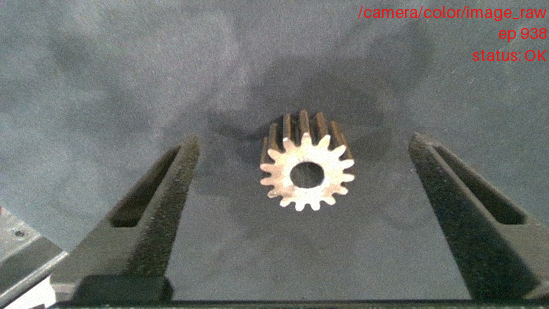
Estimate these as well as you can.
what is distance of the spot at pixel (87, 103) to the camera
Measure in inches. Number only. 5.4
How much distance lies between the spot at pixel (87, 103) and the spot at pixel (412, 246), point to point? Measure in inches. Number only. 8.3
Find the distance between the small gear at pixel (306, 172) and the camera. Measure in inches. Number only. 5.2
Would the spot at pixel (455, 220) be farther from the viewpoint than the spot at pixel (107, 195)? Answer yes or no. No
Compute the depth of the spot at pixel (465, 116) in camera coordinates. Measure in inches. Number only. 5.4
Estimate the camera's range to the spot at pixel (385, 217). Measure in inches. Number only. 6.8
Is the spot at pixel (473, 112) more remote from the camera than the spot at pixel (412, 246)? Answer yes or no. No
